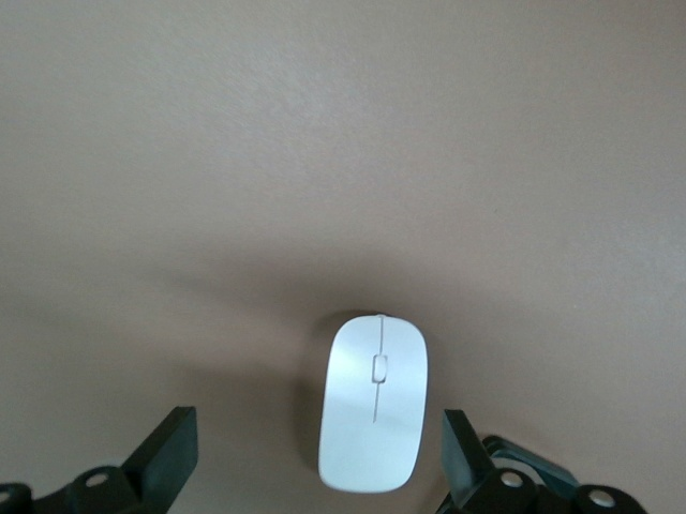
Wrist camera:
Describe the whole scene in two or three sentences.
A white computer mouse with a scroll wheel lies on a plain, smooth, greyish-beige surface. The dark fingers of a gripper reach in from the bottom left and bottom right, on either side of the mouse. Soft shadows fall around the mouse, and the rest of the surface is empty.
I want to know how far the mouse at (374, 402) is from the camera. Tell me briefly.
23.2 cm or so.
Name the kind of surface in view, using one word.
Plain
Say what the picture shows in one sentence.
A white computer mouse sits on a plain greyish-beige surface between the two dark fingers of a gripper.
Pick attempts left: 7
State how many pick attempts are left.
7 pick attempts
